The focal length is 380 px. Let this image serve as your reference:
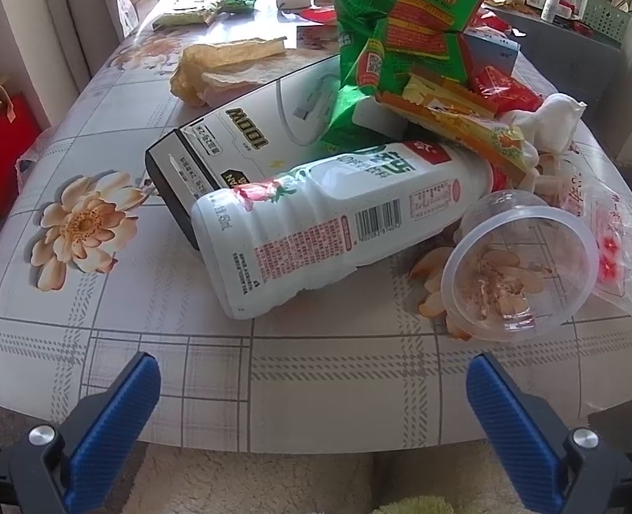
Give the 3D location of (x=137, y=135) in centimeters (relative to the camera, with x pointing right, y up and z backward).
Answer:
(-15.9, 10.9, -29.6)

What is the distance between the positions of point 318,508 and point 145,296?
0.15 m

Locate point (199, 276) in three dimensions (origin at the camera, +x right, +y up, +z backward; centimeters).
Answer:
(-6.9, -1.2, -21.5)

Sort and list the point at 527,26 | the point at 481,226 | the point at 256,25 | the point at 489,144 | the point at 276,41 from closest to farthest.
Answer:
the point at 481,226
the point at 489,144
the point at 276,41
the point at 256,25
the point at 527,26

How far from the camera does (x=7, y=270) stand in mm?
211

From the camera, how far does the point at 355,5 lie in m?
0.21

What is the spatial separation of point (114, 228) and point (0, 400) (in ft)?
0.47

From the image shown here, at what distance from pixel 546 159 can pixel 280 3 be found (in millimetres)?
450

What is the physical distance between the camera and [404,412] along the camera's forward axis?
17.6cm

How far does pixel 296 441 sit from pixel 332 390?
32mm

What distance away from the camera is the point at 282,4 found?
1.576ft

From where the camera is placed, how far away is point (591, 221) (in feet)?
0.72

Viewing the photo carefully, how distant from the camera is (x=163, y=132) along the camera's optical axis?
0.977 ft

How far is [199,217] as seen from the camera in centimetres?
15.8

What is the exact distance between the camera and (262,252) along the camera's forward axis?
0.16m

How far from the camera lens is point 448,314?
188mm

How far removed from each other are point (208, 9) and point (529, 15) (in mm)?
914

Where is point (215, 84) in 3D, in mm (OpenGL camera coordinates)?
(-81, 140, -275)

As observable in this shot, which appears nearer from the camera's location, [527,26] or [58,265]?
[58,265]

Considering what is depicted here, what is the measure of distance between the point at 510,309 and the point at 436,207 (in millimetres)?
78

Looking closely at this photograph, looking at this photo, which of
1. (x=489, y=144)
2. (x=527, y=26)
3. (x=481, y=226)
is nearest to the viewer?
(x=481, y=226)

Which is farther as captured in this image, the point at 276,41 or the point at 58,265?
the point at 276,41

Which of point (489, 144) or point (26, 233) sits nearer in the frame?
point (489, 144)
